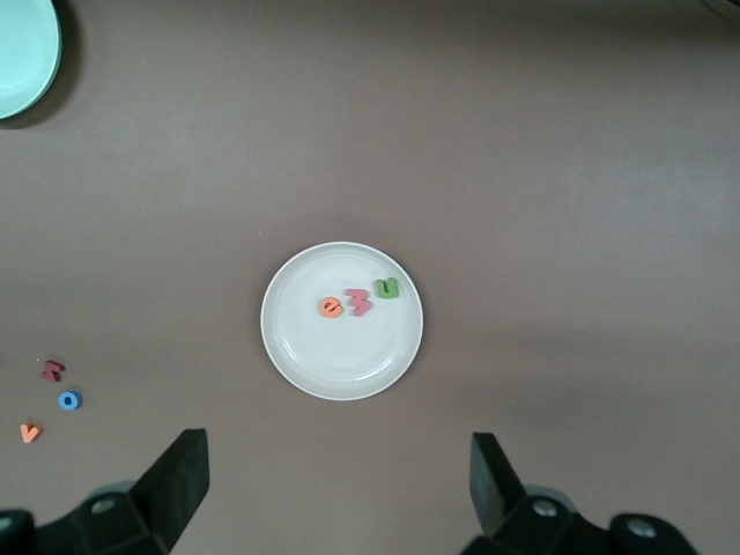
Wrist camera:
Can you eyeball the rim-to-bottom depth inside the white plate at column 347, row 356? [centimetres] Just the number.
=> 1.4
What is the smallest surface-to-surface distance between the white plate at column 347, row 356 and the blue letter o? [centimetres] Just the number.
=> 26.2
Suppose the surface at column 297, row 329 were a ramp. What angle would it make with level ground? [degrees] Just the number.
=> 3
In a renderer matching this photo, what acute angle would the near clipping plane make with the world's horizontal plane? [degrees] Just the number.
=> 7
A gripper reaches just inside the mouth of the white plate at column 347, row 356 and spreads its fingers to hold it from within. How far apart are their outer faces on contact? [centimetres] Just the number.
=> 18.8
